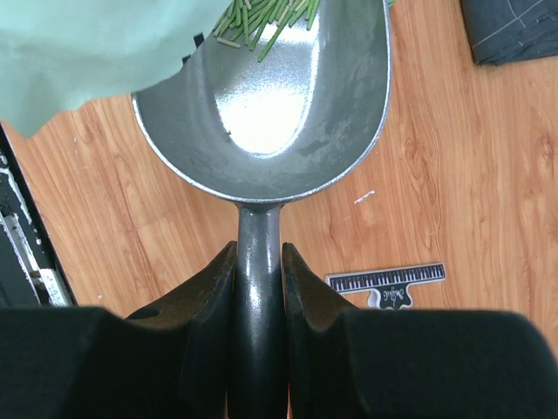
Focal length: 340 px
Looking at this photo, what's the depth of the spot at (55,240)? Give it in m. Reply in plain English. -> The spot at (55,240) is at a depth of 0.286 metres.
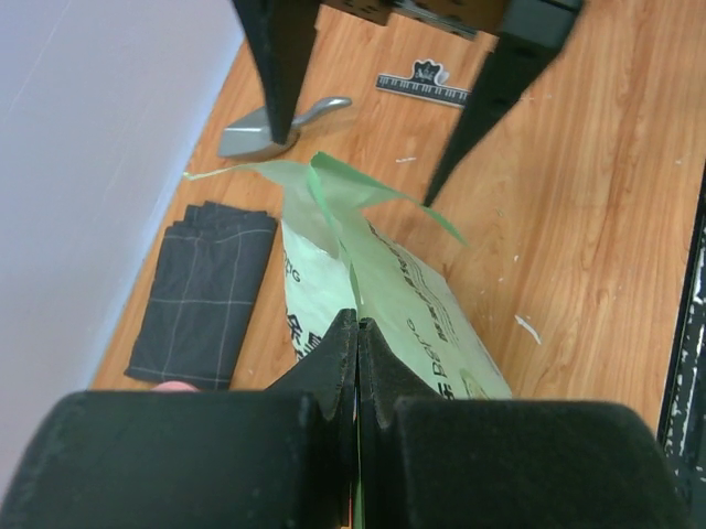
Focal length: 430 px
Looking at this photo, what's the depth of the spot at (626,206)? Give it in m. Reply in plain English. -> The spot at (626,206) is at a depth of 0.394 metres.
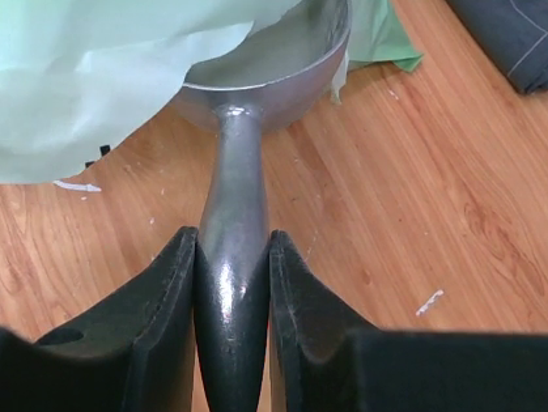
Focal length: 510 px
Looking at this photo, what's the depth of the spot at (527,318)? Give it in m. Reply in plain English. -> The spot at (527,318) is at a depth of 0.365 metres.
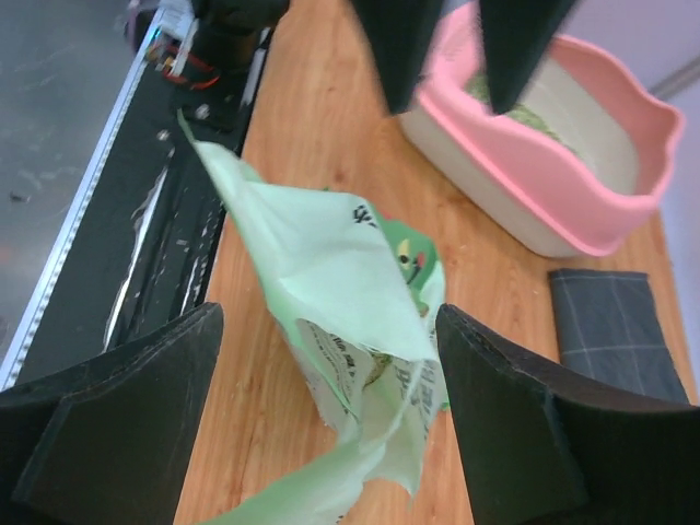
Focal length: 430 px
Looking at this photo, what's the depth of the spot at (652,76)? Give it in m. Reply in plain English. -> The spot at (652,76) is at a depth of 0.796 metres.
